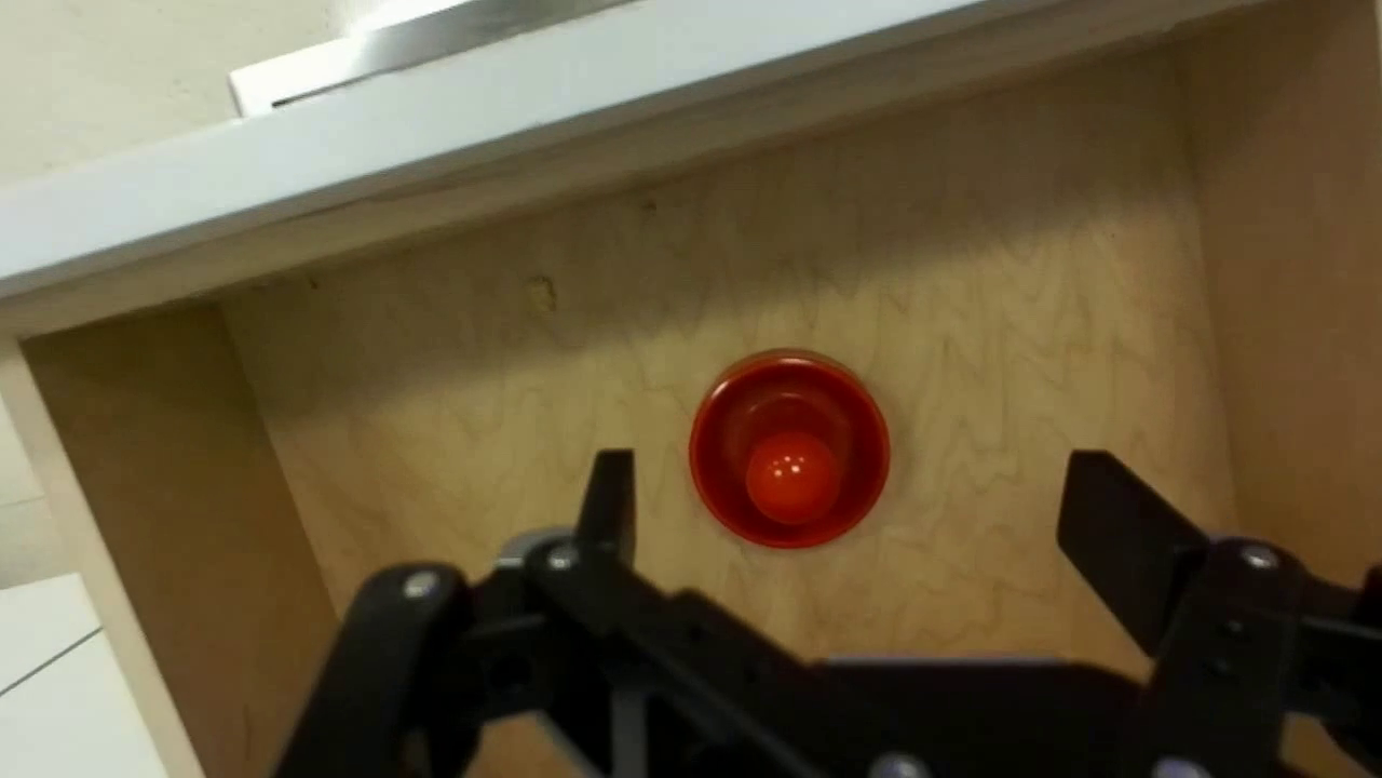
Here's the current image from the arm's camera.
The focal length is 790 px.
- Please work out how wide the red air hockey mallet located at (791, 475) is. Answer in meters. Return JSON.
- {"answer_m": 0.075}
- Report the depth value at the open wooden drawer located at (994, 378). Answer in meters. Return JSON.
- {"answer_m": 0.307}
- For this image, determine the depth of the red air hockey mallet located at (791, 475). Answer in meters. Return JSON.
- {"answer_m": 0.270}
